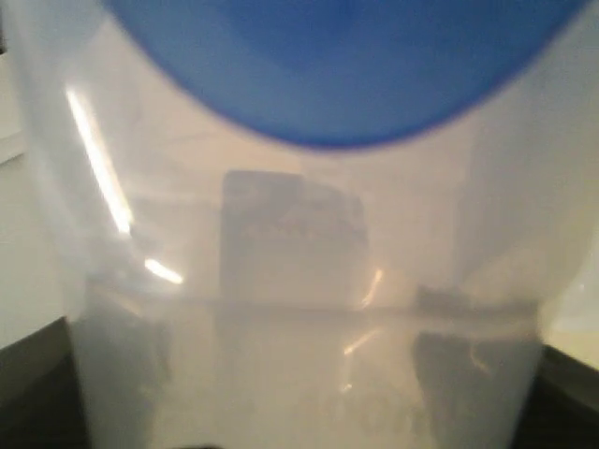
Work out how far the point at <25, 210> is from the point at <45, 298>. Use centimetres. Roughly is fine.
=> 11
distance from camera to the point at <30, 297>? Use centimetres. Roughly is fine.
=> 45
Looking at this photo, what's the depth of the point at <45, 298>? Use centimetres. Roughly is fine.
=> 45
